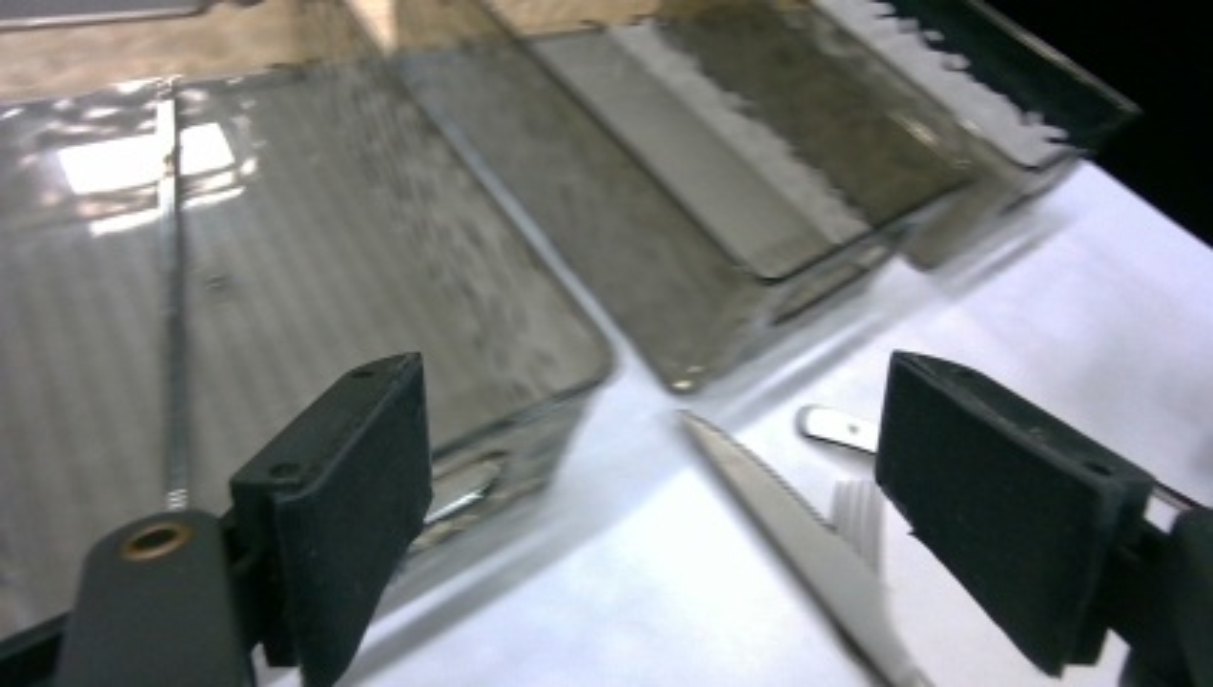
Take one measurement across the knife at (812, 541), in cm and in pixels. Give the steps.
Real span ≈ 2.1 cm
Opposite edges: (786, 563), (830, 527)
Span in the image = √((830 − 786)² + (563 − 527)²) = 57 px
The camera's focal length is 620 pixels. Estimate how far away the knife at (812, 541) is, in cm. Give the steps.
Depth = focal length × real span / span in the image = 620 × 2.1 / 57 = 22.8 cm
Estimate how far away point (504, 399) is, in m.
0.236
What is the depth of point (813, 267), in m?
0.213
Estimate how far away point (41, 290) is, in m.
0.216
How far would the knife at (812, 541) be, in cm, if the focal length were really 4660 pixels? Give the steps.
Depth = focal length × real span / span in the image = 4660 × 2.1 / 57 = 171.7 cm
